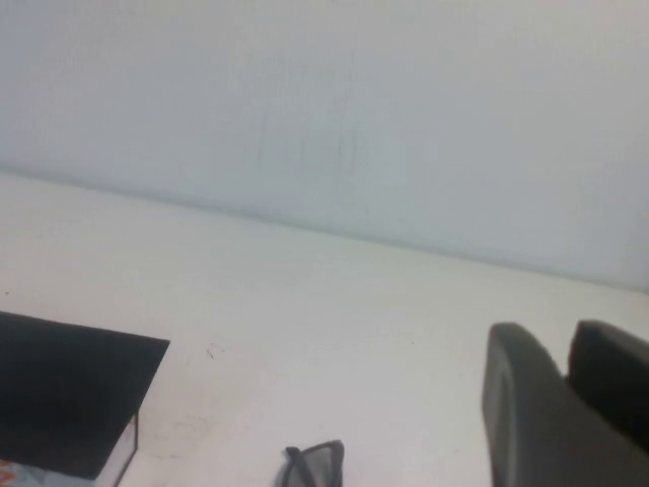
pixel (173, 375) depth estimate: 53.0 cm
pixel (204, 237) distance to camera: 78.2 cm
Euclidean pixel (525, 317)–the pale wall at (325, 101): 34.0 cm
